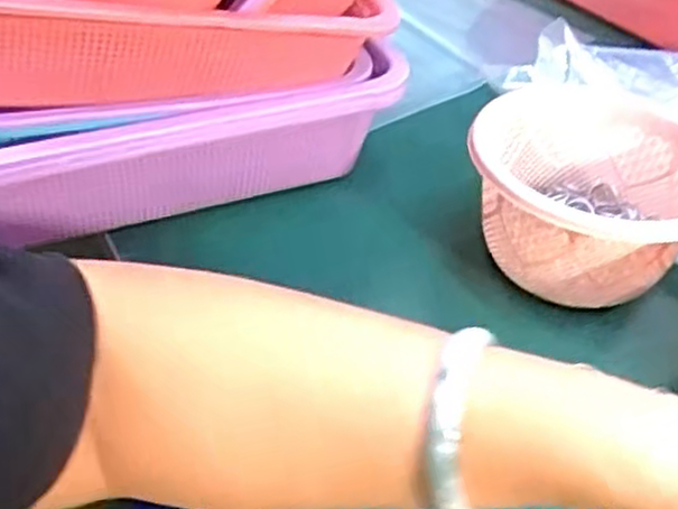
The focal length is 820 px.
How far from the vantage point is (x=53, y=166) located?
43.4 cm

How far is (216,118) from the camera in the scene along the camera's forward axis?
0.473 meters

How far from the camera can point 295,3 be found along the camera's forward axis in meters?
0.478

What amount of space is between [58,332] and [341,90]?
0.284 meters

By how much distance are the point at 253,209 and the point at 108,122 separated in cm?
12.9

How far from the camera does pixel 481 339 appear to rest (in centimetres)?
28.9

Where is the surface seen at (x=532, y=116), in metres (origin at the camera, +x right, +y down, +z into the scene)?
(0.126, -0.090, 0.532)

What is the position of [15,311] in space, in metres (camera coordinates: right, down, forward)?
(-0.102, 0.018, 0.257)

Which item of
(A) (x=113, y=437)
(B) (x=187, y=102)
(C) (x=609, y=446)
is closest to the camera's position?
(C) (x=609, y=446)

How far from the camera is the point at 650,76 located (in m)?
0.601

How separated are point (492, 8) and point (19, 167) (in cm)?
61.0

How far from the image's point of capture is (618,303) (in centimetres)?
49.2

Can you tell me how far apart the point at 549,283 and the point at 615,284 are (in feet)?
0.122

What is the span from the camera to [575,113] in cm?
53.2

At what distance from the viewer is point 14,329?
0.832 ft

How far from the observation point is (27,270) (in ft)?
0.891

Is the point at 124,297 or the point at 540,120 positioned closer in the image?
the point at 124,297

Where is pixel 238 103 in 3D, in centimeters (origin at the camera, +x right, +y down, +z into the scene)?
(-6.0, -9.0, 48.5)

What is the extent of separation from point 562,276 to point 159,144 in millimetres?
243

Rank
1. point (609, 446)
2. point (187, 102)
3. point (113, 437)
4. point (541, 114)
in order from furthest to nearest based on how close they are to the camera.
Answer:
point (541, 114), point (187, 102), point (113, 437), point (609, 446)

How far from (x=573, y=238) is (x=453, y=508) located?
0.705ft

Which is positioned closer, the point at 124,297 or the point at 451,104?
the point at 124,297

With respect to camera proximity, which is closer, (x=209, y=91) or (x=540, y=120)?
(x=209, y=91)
